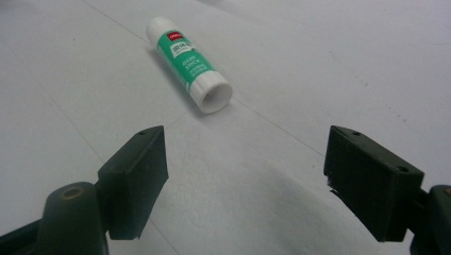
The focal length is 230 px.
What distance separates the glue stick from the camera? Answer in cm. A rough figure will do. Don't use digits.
fourteen centimetres

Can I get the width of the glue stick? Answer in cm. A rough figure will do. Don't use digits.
two centimetres

